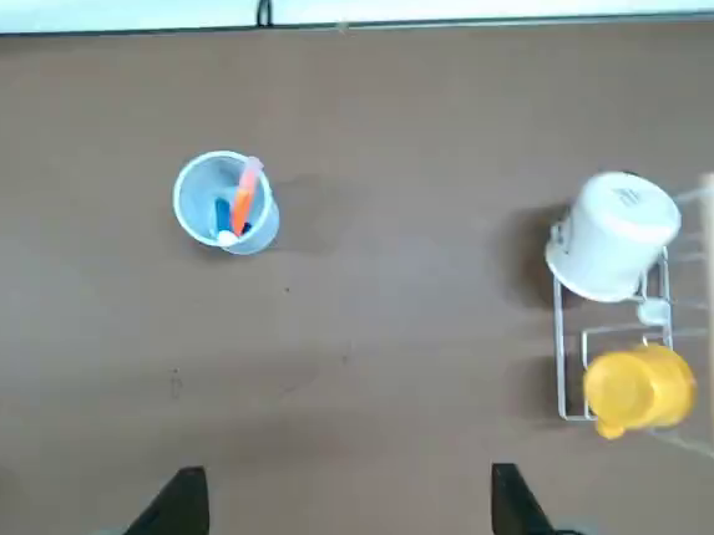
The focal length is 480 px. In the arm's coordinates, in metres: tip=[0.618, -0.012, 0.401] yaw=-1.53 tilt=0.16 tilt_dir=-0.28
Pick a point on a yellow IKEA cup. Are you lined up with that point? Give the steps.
Yellow IKEA cup: pixel (641, 388)
Where the gripper would land: (356, 360)
Offset right in the image ≈ 0.237 m
Offset up in the image ≈ -0.014 m
Image right, in the arm's axes = (cos(yaw), sin(yaw)) = (cos(-1.53), sin(-1.53)) = (0.041, -0.999)
Image up, in the arm's axes = (-sin(yaw), cos(yaw)) = (0.999, 0.041)
Move = offset right × image right + offset up × image up = 0.237 × (0.041, -0.999) + (-0.014) × (0.999, 0.041) = (-0.004, -0.237) m
New position = tip + move = (0.618, -0.012) + (-0.004, -0.237) = (0.614, -0.249) m
Distance to move = √((-0.004)² + (-0.237)²) = 0.237 m
Lined up (within 0.02 m)? 0.237 ≥ 0.02, so no
